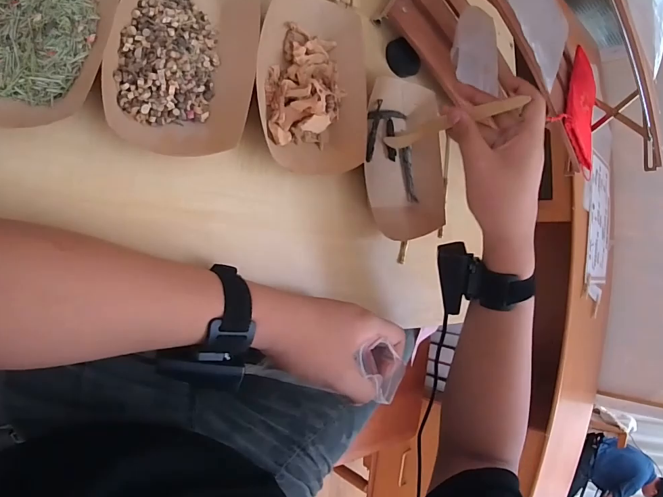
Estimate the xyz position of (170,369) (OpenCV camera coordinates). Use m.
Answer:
(-0.120, 0.095, 0.291)

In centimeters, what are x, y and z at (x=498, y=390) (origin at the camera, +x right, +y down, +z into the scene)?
(16.5, 14.4, 37.3)

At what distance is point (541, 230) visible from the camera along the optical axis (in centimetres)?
79.3

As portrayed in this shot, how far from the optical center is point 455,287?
392 mm

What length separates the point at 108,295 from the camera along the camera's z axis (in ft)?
0.733

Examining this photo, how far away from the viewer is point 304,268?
41.0cm

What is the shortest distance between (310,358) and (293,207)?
0.145m

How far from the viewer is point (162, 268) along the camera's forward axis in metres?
0.253

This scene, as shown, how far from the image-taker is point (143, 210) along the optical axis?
296 mm

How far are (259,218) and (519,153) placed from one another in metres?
0.241

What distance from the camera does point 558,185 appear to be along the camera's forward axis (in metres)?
0.748

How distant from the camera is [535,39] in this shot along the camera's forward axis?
331 mm

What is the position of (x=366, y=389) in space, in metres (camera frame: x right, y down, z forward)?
(0.030, 0.117, 0.329)

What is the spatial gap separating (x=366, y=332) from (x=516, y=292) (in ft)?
0.475

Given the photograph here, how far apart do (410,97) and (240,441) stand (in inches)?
18.48

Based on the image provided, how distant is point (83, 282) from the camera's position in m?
0.213

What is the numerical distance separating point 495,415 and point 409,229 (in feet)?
0.727
